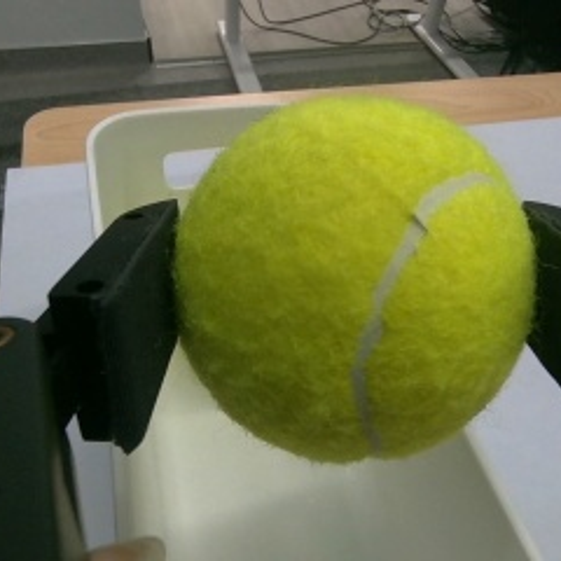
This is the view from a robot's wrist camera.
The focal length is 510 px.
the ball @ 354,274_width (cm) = 5
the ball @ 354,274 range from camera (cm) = 6
